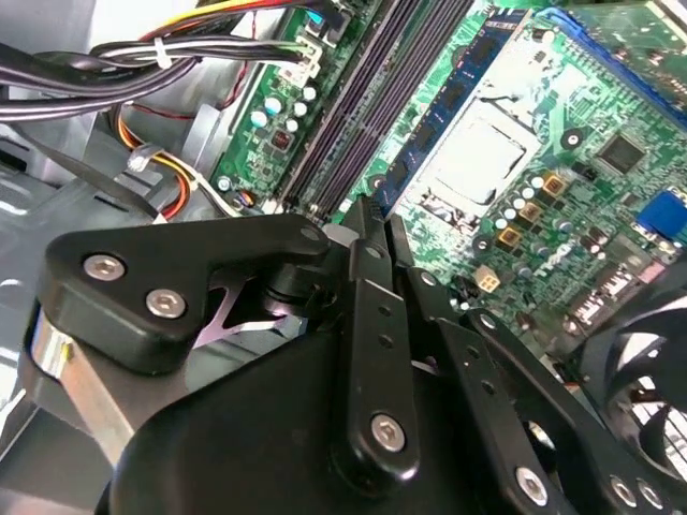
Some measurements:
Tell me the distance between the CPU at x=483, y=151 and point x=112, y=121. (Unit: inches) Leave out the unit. 7.0
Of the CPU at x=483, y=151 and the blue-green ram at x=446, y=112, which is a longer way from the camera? CPU
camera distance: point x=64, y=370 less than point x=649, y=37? Yes
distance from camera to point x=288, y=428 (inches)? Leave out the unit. 2.6
